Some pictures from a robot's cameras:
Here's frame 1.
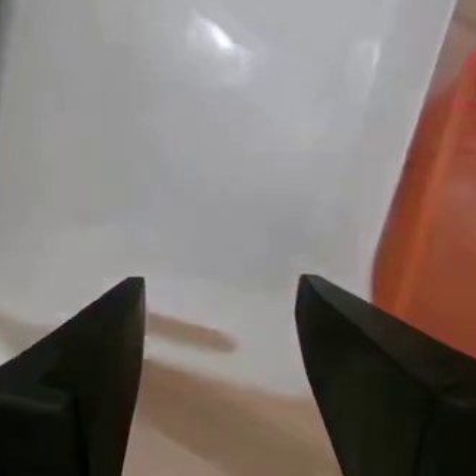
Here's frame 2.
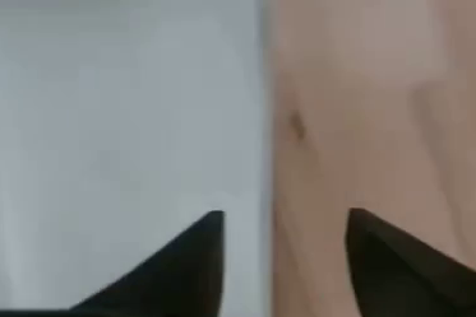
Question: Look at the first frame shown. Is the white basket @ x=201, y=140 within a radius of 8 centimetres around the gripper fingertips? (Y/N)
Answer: N.

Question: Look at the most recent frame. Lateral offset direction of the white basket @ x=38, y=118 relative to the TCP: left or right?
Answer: Left.

